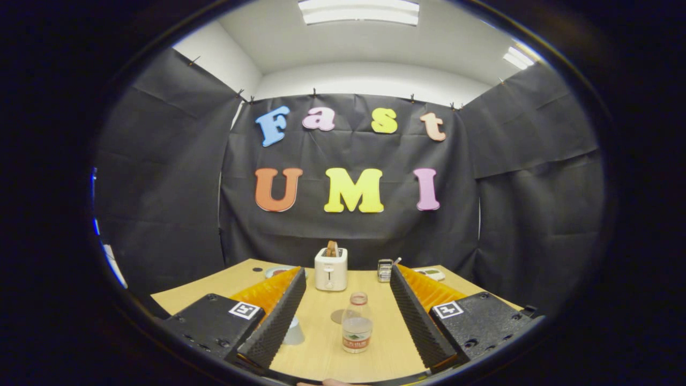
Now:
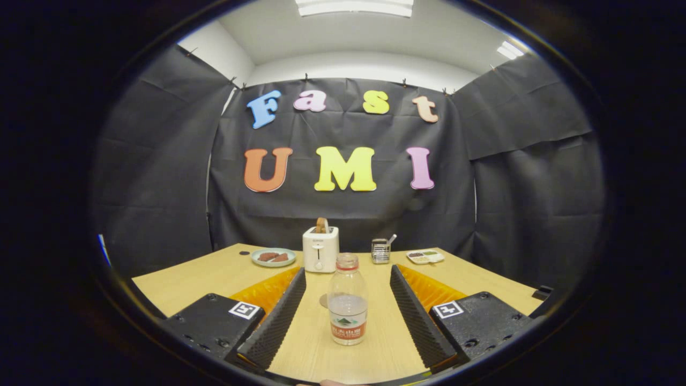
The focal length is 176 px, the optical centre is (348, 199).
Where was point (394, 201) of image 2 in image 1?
[400, 222]
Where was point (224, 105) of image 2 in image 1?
[233, 119]
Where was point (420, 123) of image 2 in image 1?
[428, 141]
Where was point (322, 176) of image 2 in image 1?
[331, 198]
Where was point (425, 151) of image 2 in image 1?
[432, 172]
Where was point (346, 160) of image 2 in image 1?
[355, 181]
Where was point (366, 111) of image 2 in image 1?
[374, 131]
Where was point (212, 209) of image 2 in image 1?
[224, 226]
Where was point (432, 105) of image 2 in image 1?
[440, 122]
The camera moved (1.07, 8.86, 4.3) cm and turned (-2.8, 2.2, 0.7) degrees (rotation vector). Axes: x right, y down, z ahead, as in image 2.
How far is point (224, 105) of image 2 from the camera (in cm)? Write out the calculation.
In image 1: (233, 119)
Lens distortion: too large to triangulate
Depth ~ 91.5 cm
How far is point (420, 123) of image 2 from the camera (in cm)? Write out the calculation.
In image 1: (428, 141)
Lens distortion: too large to triangulate
Depth ~ 105.5 cm
